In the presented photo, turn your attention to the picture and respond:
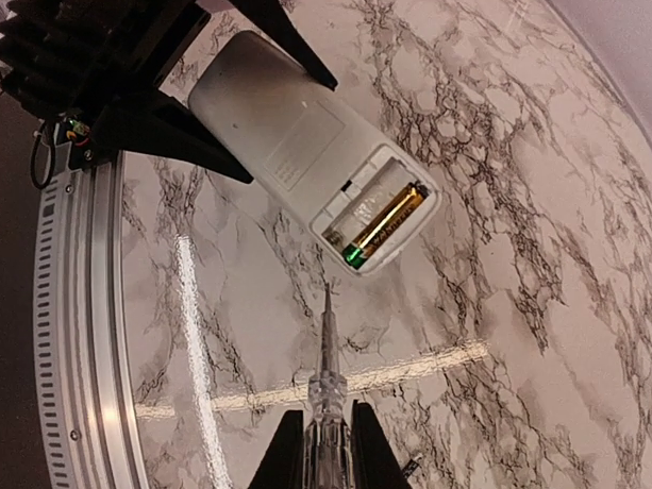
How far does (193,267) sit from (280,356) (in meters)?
0.116

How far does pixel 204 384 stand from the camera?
0.293m

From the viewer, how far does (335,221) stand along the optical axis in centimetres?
15.5

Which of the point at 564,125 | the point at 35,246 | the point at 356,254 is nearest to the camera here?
the point at 356,254

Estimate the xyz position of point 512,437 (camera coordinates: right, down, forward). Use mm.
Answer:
(169, 175, 272)

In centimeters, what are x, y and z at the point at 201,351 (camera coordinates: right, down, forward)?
(-10.9, 9.5, 30.2)

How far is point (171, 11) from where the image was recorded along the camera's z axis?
4.57 inches

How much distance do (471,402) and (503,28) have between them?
514mm

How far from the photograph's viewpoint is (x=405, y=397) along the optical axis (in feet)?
0.946

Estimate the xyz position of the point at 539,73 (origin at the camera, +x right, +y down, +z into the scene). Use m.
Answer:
(0.300, -0.236, 0.415)

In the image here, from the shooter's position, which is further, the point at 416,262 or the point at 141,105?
the point at 416,262

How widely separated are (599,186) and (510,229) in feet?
0.512

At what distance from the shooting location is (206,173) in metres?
0.361

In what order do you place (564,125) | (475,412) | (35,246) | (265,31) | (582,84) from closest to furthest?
1. (265,31)
2. (475,412)
3. (35,246)
4. (564,125)
5. (582,84)

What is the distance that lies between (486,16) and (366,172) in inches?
19.80

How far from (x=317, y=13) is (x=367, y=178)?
1.397 ft

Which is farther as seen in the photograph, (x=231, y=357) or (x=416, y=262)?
(x=416, y=262)

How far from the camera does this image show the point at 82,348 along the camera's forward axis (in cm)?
29.9

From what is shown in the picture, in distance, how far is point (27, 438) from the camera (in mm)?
262

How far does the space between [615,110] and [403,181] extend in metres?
0.500

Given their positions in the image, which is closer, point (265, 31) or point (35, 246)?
point (265, 31)

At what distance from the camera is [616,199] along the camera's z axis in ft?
1.148

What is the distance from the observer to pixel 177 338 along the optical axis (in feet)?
1.003
